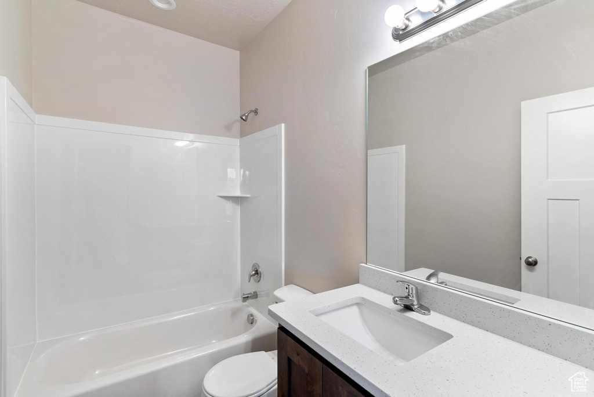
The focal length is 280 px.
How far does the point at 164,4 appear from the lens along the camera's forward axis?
1.91 m

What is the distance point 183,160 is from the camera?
7.41ft

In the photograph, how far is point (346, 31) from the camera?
1.46 metres

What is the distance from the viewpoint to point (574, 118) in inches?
30.2

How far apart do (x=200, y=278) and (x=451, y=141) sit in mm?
2079

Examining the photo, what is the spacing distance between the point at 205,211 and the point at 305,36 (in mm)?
1517

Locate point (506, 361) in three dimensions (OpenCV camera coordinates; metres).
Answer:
(0.55, 0.43, 0.74)

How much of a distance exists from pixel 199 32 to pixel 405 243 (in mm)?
2224

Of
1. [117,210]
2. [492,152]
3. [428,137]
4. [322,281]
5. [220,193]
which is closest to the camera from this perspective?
[492,152]

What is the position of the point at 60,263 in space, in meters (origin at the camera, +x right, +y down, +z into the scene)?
(-1.54, 0.42, 1.83)

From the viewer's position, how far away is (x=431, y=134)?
1121mm

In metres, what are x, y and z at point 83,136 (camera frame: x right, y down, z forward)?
(-1.44, -0.42, 1.89)

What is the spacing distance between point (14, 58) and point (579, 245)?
2.34 meters

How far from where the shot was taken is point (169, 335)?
2096 mm

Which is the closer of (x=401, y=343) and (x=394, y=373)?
(x=394, y=373)

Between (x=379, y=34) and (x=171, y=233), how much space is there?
194 centimetres

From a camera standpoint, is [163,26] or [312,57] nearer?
[312,57]

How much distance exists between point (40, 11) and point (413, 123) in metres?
2.38

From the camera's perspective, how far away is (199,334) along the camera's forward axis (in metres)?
2.20

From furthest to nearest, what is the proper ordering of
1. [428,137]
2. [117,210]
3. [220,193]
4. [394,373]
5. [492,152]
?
[220,193]
[117,210]
[428,137]
[492,152]
[394,373]

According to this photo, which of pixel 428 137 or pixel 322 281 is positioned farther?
pixel 322 281

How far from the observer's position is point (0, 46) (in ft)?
3.70

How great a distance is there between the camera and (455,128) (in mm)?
1038
